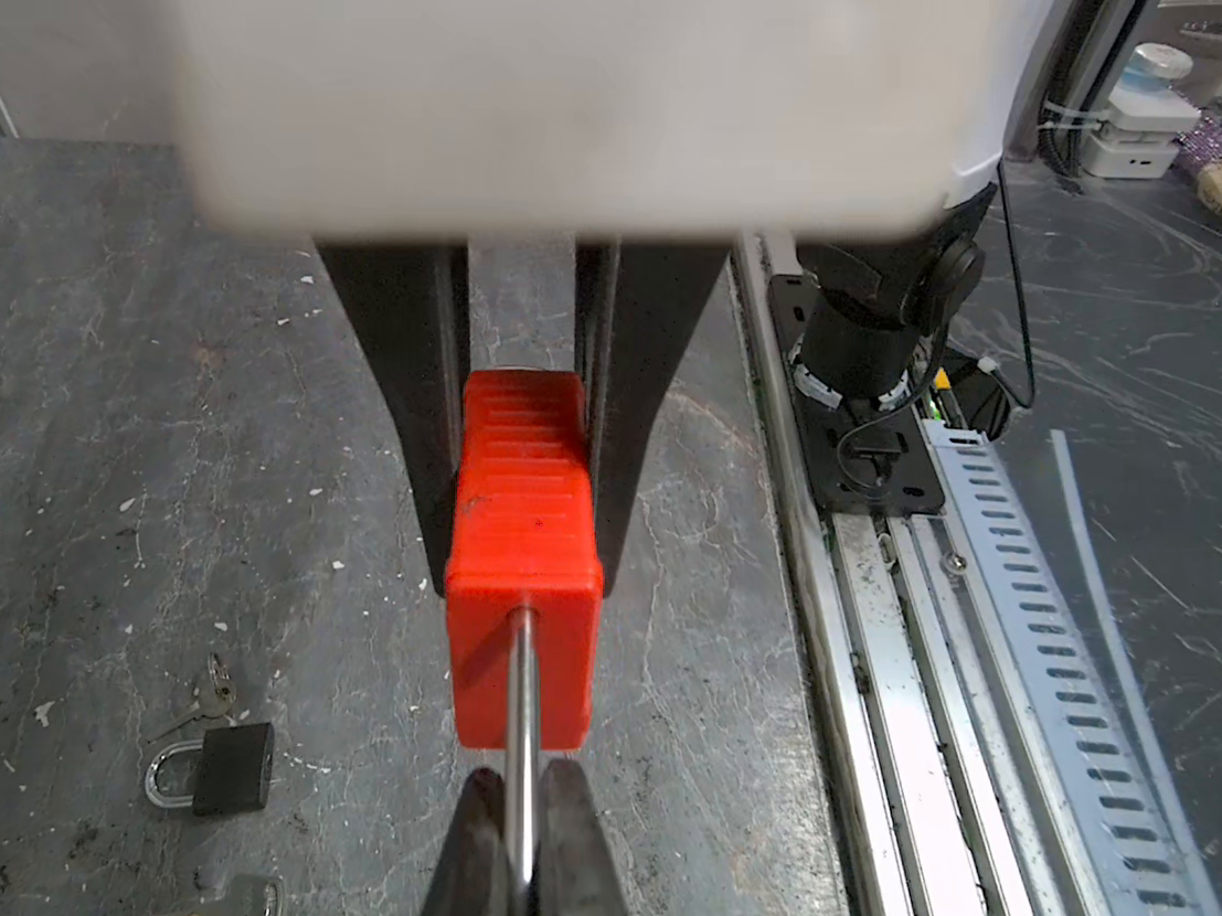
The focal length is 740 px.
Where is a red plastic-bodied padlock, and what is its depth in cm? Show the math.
Pixel: (523, 560)
Endpoints: (450, 558), (599, 560)
Size in the image = √((599 - 450)² + (560 - 558)²) = 149 px
Real size ≈ 1.9 cm
Distance = focal length × real size / size in the image = 740 × 1.9 / 149 = 9.4 cm
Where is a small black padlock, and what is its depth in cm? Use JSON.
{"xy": [230, 789], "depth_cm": 30.9}
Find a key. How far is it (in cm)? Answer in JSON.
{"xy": [244, 914], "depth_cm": 28.8}
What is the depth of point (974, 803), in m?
0.316
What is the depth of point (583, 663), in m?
0.103
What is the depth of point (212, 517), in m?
0.415
